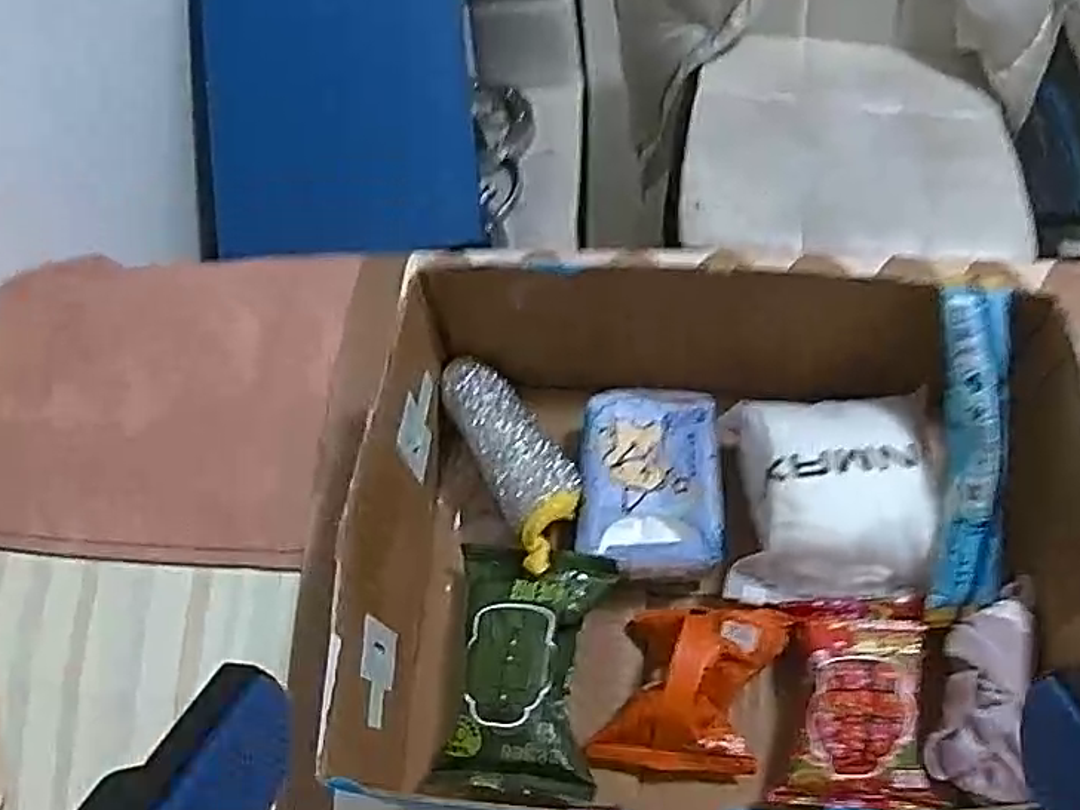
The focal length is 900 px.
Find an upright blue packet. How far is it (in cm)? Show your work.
Position in the image: (973, 439)
Edges: (963, 612), (978, 286)
Size in pixels = sqrt((978 - 963)**2 + (612 - 286)**2) = 326 px
Real size ~ 15.9 cm
Distance from the camera = focal length * real size / size in pixels = 900 * 15.9 / 326 = 43.9 cm
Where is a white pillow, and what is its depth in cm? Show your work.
Position in the image: (840, 491)
Edges: (828, 401), (833, 597)
Size in pixels = sqrt((833 - 828)**2 + (597 - 401)**2) = 196 px
Real size ~ 9.9 cm
Distance from the camera = focal length * real size / size in pixels = 900 * 9.9 / 196 = 45.5 cm
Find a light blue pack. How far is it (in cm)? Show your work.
Position in the image: (647, 476)
Edges: (583, 482), (721, 486)
Size in pixels = sqrt((721 - 583)**2 + (486 - 482)**2) = 138 px
Real size ~ 7.0 cm
Distance from the camera = focal length * real size / size in pixels = 900 * 7.0 / 138 = 45.7 cm
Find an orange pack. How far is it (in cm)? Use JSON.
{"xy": [687, 687], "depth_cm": 39.2}
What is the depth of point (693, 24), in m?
1.105
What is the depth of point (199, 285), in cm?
56.5
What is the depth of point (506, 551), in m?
0.441
